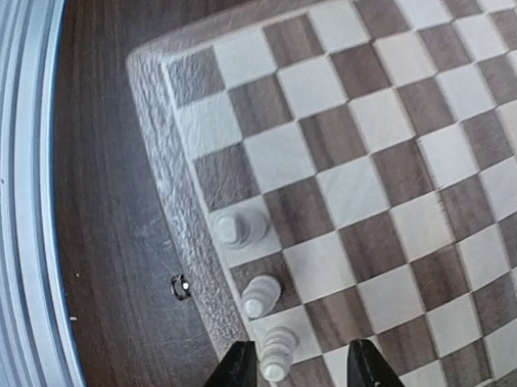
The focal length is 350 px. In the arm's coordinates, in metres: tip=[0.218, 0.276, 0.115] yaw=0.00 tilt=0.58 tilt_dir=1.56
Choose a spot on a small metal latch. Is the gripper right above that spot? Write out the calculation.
Small metal latch: at (182, 294)
Going straight down, the gripper lands at: (301, 304)
Error right in the picture: about -0.067 m
Error up in the picture: about 0.002 m
Picture right, in the arm's axes = (cos(yaw), sin(yaw)) = (cos(0.00), sin(0.00)) = (1.000, 0.000)
Picture up, in the arm's axes = (-sin(yaw), cos(yaw)) = (0.000, 1.000)
Move = error right * picture right + error up * picture up = -0.067 * (1.000, 0.000) + 0.002 * (0.000, 1.000) = (-0.067, 0.002) m
Goal = tip + move = (0.218, 0.276) + (-0.067, 0.002) = (0.151, 0.278) m
Length of the move = sqrt((-0.067)^2 + 0.002^2) = 0.067 m
Lined up (within 0.02 m)? 0.067 >= 0.02, so no
